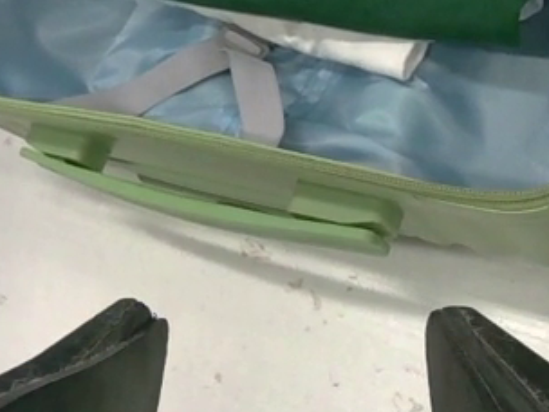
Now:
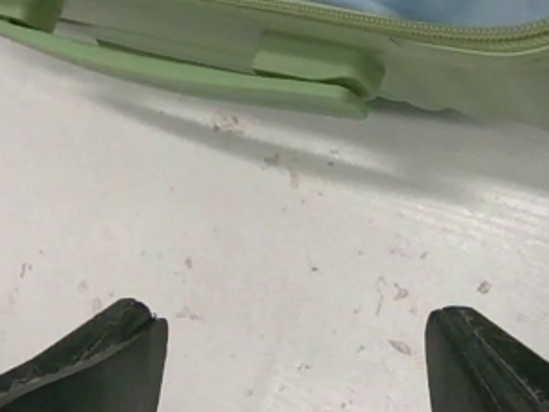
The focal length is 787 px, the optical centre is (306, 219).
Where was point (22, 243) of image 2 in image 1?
hidden
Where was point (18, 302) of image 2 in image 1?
out of view
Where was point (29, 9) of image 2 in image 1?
[84, 152]
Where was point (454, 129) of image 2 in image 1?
[460, 259]
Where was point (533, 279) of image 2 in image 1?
hidden
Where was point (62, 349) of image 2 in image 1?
on the gripper
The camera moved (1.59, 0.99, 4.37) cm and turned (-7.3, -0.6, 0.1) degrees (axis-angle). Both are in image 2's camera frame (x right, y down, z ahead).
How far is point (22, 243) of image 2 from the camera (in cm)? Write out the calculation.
In image 1: hidden, so can't triangulate
Depth by eye ≈ 46.1 cm
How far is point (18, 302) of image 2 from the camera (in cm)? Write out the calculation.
In image 1: out of view, so can't triangulate
Depth by eye ≈ 45.5 cm
